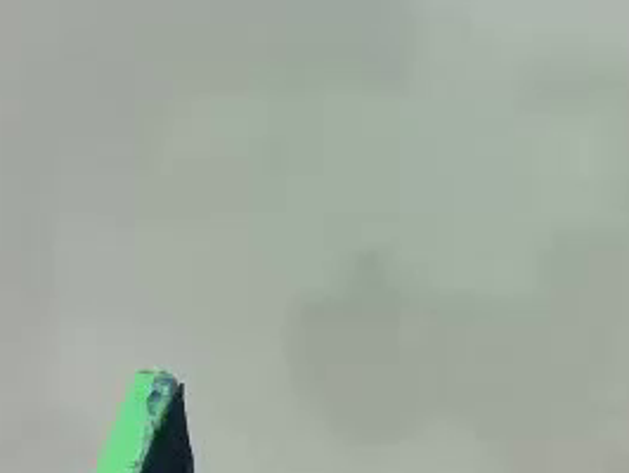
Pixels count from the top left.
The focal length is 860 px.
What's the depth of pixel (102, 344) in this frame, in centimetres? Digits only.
25.7
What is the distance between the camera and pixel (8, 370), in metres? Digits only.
0.254
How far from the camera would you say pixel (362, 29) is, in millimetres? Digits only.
264
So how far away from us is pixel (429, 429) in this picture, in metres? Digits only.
0.263
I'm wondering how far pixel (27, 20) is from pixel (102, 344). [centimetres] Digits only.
10.4
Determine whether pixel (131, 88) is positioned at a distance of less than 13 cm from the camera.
No.
